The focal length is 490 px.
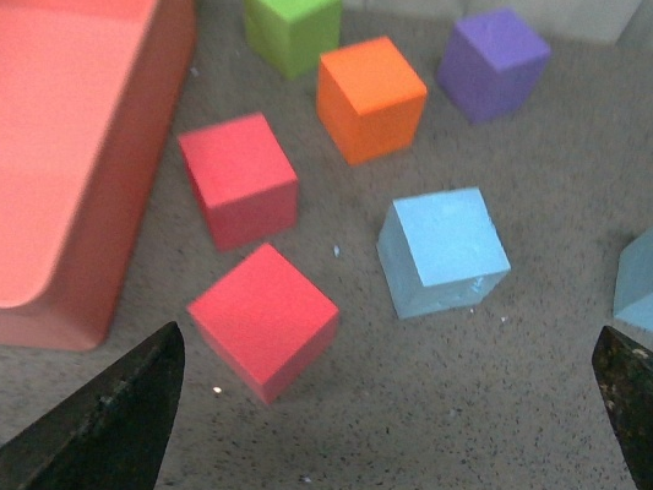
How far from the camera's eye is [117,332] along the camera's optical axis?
312 mm

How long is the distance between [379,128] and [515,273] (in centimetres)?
14.8

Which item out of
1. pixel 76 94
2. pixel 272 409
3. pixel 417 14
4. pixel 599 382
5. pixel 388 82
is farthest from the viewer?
pixel 417 14

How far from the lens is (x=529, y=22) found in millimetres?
496

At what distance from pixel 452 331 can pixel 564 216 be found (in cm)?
14.7

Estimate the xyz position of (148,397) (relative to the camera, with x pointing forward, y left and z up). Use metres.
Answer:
(0.084, 0.031, -0.026)

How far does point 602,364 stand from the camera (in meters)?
0.10

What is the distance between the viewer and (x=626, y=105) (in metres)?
0.46

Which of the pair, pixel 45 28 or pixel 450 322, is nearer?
pixel 450 322

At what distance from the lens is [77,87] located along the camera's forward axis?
0.41 meters

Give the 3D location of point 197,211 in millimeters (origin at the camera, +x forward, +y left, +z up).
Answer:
(361, 94, 25)

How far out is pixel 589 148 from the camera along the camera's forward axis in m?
0.43

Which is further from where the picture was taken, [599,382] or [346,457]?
[346,457]

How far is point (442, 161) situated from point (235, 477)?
28.3 cm

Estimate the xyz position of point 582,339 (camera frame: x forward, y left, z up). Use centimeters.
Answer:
(33.5, -18.0, -6.7)

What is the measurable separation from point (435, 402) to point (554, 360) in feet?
0.30

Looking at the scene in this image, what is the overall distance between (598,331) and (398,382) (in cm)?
15.2

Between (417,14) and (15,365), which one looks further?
(417,14)

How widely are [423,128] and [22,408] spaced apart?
35.5 centimetres

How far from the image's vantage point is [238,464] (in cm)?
27.9

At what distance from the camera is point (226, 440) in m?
0.28

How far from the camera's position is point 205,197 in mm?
297

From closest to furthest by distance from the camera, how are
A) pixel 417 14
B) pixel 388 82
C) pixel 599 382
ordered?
1. pixel 599 382
2. pixel 388 82
3. pixel 417 14
